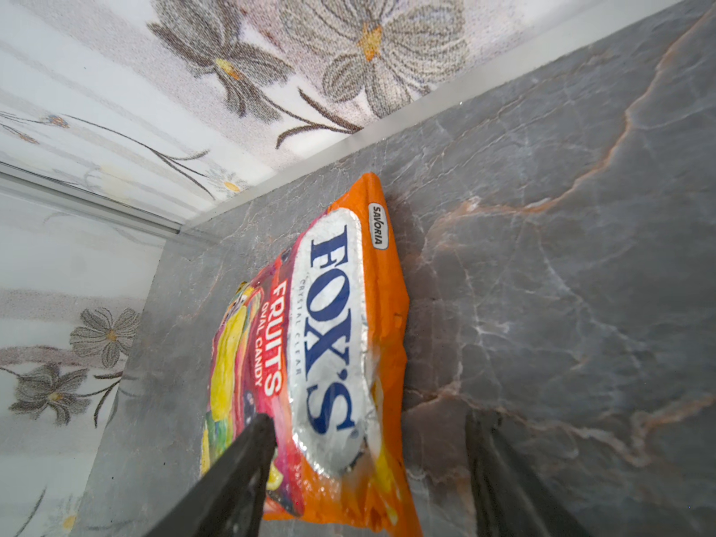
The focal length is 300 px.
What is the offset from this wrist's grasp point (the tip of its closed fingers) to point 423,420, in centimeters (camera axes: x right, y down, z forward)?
(2.1, 0.3, 1.4)

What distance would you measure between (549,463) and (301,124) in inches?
9.50

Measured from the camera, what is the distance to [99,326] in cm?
54.7

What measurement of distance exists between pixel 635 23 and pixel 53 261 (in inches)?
28.55

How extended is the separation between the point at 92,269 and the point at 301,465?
62.8 cm

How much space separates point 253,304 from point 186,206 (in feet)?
1.263

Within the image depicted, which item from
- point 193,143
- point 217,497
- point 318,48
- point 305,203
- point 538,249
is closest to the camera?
point 217,497

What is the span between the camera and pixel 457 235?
11.9 centimetres

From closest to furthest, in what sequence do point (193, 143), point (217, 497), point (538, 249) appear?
point (217, 497), point (538, 249), point (193, 143)

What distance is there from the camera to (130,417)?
0.414m

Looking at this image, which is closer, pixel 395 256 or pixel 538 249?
pixel 538 249

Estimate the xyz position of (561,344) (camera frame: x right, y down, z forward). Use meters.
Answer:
(0.058, 0.020, 0.086)

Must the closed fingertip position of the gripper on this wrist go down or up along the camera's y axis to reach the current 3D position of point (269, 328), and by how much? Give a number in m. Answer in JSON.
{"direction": "up", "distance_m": 0.025}

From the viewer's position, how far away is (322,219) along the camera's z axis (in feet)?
0.464

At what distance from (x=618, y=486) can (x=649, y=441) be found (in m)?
0.012

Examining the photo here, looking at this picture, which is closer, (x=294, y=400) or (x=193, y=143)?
(x=294, y=400)

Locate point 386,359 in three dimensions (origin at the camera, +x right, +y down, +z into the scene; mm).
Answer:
(10, 29, 104)

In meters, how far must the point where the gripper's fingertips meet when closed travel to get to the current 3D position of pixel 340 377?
0.018

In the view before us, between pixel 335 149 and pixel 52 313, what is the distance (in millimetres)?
587

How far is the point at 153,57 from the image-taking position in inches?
8.37

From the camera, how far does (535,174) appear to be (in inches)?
4.08

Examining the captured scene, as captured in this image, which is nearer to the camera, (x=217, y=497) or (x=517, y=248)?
(x=217, y=497)

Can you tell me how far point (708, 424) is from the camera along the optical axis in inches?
2.51

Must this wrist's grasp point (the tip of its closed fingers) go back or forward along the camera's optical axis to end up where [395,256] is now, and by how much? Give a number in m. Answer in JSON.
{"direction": "forward", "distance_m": 0.034}

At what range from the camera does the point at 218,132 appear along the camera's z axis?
27.5 centimetres

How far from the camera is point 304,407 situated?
0.332 ft

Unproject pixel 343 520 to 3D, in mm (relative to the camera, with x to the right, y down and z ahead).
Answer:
(-4, 71, 93)
